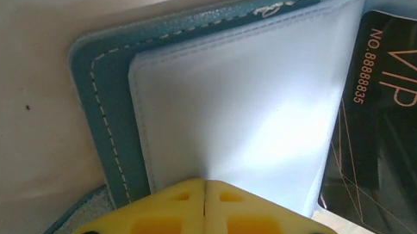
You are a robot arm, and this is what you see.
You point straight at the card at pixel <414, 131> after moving 60 millimetres right and 15 millimetres up.
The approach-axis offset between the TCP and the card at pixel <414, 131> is 10 millimetres.
